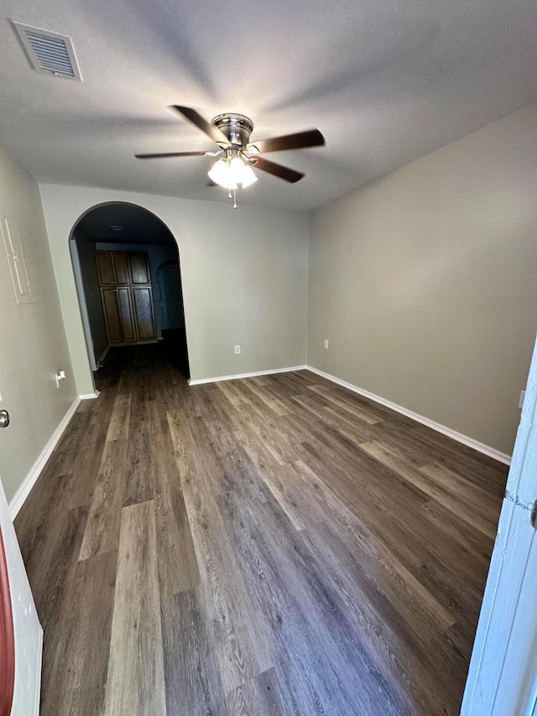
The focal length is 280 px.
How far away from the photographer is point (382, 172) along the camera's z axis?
8.68ft

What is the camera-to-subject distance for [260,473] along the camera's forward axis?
2.00 metres

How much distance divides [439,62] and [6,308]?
9.29 feet

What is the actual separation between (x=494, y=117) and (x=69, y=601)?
3.49 metres

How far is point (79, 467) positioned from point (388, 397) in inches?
112

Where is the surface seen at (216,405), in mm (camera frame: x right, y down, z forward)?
(-579, 519, 3133)

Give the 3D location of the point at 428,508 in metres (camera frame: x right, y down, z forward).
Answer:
(0.94, 0.88, 1.67)

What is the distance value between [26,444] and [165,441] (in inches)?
36.3

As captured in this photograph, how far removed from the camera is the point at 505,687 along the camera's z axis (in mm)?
594

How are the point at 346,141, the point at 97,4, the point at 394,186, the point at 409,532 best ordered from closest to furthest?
the point at 97,4 < the point at 409,532 < the point at 346,141 < the point at 394,186

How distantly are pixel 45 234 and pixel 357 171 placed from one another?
311 cm

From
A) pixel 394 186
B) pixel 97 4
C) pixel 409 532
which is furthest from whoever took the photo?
pixel 394 186

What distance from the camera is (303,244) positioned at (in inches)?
159

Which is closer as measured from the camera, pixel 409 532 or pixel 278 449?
pixel 409 532

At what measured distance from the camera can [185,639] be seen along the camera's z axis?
1.06m

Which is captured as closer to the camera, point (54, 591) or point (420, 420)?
point (54, 591)

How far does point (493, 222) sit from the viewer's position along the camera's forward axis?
1.97 m

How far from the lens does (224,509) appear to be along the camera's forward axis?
66.4 inches

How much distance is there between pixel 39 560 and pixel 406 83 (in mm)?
3033

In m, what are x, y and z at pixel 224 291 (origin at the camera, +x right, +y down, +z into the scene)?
(-0.58, -0.87, 3.73)

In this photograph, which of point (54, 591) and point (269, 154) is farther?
point (269, 154)

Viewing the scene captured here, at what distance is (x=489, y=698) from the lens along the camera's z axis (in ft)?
2.09

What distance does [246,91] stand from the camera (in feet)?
5.07
